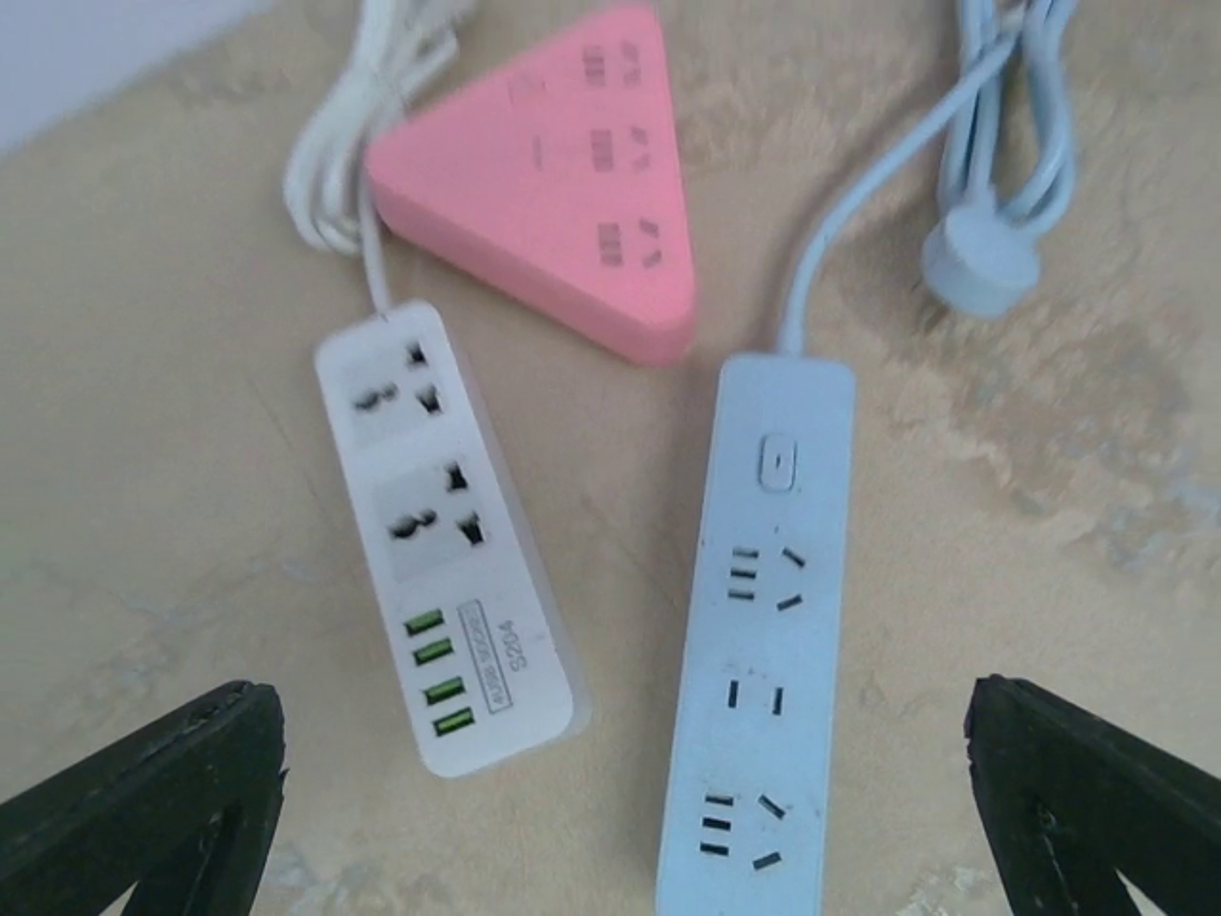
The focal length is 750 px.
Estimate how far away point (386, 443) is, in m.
0.252
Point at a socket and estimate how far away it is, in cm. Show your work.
Location: (745, 831)
Endpoints: (687, 633), (836, 644)
Span in pixels = √((836 - 687)² + (644 - 633)²) = 149 px
Real span ≈ 4.3 cm
Distance from the camera = focal length × real span / span in pixels = 750 × 4.3 / 149 = 21.6 cm
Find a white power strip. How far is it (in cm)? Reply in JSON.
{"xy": [485, 659], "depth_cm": 22.4}
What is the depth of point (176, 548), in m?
0.284
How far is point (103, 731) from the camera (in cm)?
26.5
